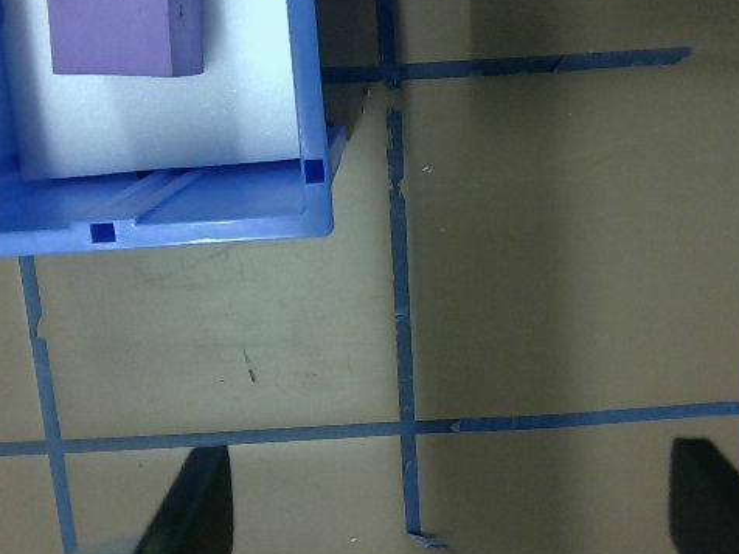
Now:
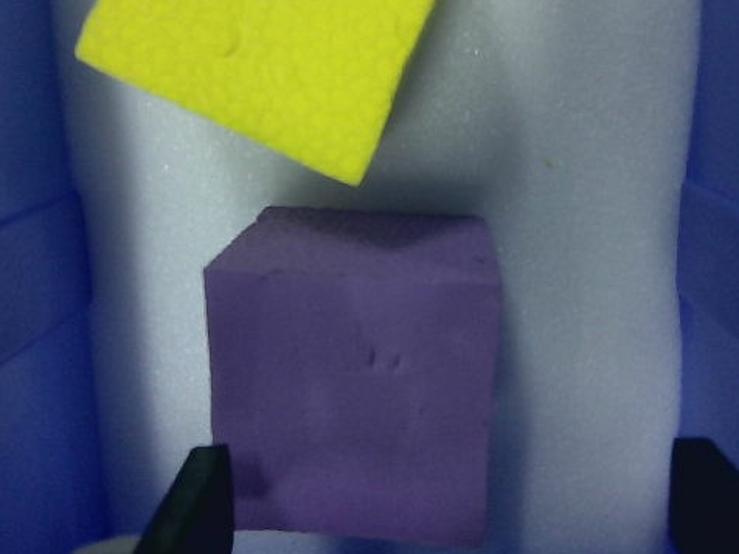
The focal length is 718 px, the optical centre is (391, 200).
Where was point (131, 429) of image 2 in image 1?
[27, 93]
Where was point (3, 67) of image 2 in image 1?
out of view
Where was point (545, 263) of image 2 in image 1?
out of view
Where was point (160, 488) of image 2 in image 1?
[45, 127]
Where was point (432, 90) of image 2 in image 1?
out of view
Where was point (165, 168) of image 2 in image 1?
out of view
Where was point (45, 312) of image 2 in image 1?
out of view
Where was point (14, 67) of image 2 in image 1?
out of view
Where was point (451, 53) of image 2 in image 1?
out of view
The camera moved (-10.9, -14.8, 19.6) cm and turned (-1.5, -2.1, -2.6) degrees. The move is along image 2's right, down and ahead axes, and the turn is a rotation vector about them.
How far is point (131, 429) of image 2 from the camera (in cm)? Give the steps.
Same point in image 1: (27, 93)
Lens distortion: small
With the camera's turn undone = (27, 93) rotated by (1.5, 2.1, 2.6) degrees = (63, 60)
Parallax in y = 60 - 429 = -369 px
Pixels from centre = 60 - 200 = -140 px
Depth = (focal length · move down - pixels from centre · move ahead) / parallax = (718 · (-14.8) - (-140) · 19.6) / (-369) = (-10626.4 - (-2744)) / (-369) = -7882.4 / (-369) = 21.4 cm
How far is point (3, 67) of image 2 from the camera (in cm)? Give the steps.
Same point in image 1: out of view, so can't triangulate
Depth by eye ≈ 17.2 cm
